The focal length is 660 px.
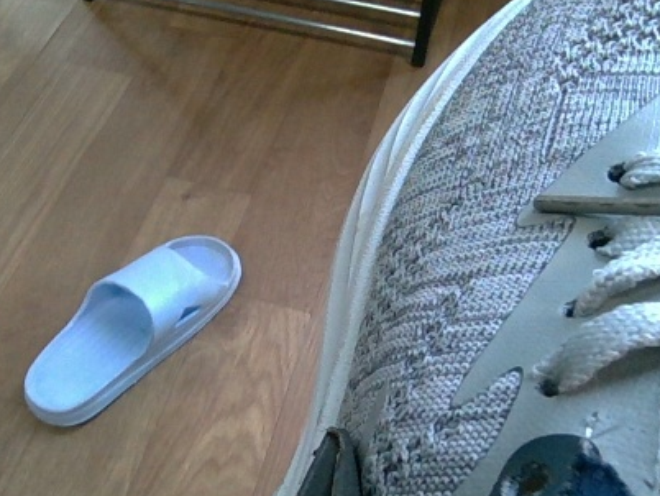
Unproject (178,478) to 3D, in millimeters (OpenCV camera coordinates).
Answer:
(-135, 205, 560)

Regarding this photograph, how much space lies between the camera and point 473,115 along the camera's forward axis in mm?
134

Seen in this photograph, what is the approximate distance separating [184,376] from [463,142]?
0.536 m

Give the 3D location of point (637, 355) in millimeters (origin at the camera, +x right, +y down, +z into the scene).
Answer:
(35, 12, 76)

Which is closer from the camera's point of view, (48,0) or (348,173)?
(348,173)

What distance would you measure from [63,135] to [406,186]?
2.533 feet

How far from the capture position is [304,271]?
69.8 cm

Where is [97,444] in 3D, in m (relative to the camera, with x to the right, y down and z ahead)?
(-0.214, 0.180, 0.578)

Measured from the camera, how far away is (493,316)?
92 mm

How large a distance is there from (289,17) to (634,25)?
2.834ft

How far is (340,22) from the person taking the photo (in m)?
0.934

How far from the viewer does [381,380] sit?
3.85 inches

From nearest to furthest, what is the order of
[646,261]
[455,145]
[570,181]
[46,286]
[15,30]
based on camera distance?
1. [646,261]
2. [570,181]
3. [455,145]
4. [46,286]
5. [15,30]

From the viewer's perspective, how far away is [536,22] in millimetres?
144

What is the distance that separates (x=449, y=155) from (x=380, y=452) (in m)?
0.066

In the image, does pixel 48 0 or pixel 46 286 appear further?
pixel 48 0

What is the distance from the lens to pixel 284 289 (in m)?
0.684

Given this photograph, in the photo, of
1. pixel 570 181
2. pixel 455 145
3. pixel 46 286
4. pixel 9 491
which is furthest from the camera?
pixel 46 286

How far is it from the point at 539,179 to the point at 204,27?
908mm

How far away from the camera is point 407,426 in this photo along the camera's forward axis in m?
0.087

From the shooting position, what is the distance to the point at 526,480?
0.070 metres

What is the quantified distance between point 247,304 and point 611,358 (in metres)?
0.609

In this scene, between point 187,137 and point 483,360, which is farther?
point 187,137
